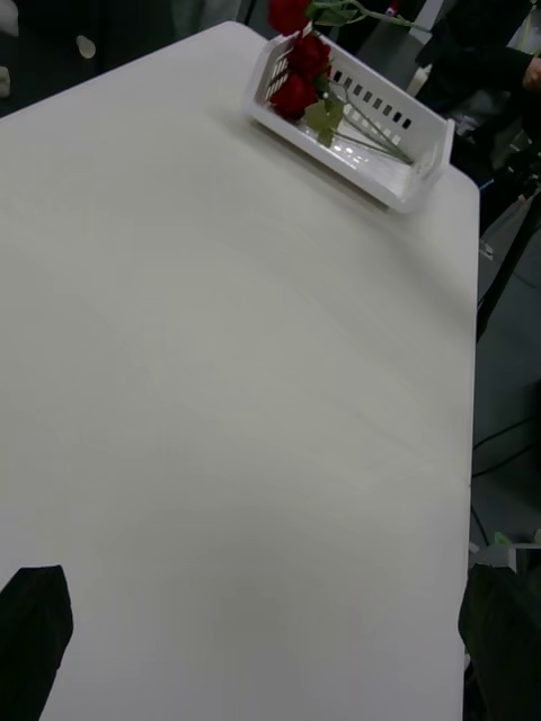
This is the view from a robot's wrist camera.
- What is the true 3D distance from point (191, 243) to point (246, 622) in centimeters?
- roughly 42.6 cm
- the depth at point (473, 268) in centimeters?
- roughly 85.0 cm
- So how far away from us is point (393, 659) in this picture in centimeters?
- roughly 38.4 cm
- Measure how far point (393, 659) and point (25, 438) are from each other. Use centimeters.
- roughly 36.9 cm
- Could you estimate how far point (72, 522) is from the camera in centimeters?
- roughly 34.1 cm
